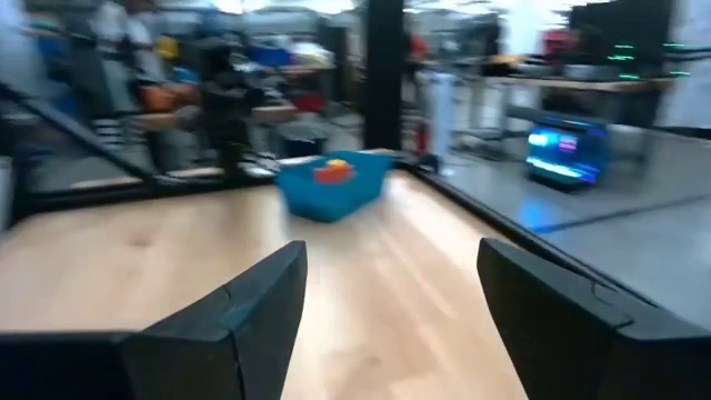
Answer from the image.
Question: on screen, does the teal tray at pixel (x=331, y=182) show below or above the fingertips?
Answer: above

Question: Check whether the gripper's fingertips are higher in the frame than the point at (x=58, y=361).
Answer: yes

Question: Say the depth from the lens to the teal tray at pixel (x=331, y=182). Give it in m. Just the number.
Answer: 0.541

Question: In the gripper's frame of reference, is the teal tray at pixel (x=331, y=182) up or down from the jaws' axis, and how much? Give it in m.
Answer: down: 0.110

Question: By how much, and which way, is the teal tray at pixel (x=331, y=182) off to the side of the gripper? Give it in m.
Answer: left: 0.046

